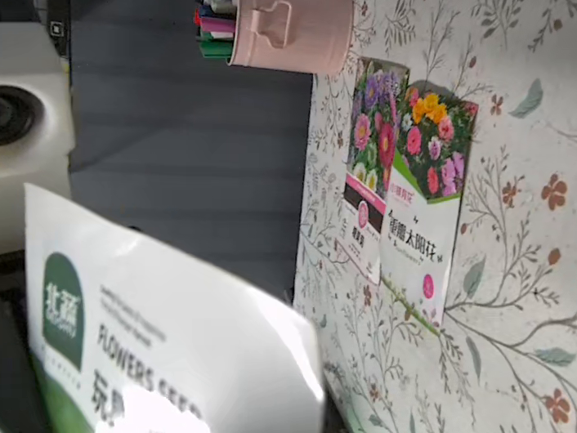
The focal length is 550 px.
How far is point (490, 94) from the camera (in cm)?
32.2
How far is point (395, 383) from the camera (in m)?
0.436
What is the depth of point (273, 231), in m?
0.775
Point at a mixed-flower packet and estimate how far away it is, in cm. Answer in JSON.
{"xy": [377, 117], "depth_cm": 48.0}
